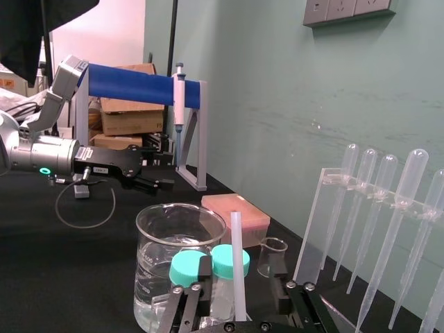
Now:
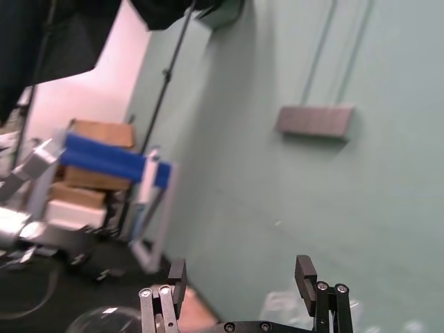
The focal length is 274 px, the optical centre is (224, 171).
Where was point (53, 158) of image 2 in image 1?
[79, 72]
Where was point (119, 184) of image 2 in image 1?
[154, 126]
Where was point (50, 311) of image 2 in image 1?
[119, 225]
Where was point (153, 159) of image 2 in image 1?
[180, 76]
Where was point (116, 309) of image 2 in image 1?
[176, 203]
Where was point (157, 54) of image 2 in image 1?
out of view
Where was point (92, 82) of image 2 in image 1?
[104, 28]
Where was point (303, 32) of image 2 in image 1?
out of view
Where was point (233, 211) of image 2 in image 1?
[270, 126]
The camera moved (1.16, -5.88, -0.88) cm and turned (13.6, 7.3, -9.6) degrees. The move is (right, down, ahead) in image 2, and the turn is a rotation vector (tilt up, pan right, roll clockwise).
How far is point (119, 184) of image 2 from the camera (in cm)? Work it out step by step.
In image 1: (154, 126)
Lens distortion: small
Without the rotation = (154, 126) rotated by (-13.6, -7.3, 9.6) degrees = (120, 176)
Parallax in y = 176 - 184 = -8 px, too small to triangulate
Depth: about 196.0 cm
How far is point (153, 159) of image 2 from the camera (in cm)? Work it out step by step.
In image 1: (180, 76)
Lens distortion: small
Without the rotation = (180, 76) rotated by (-13.6, -7.3, 9.6) degrees = (158, 134)
Parallax in y = 134 - 159 = -25 px
Pixels from centre = 134 - 171 = -37 px
Depth = (focal length * move down - pixels from centre * move ahead) / parallax = (274 * (-5.88) - (-37) * (-0.88)) / (-25) = (-1611.12 - 32.56) / (-25) = -1643.68 / (-25) = 65.7 cm
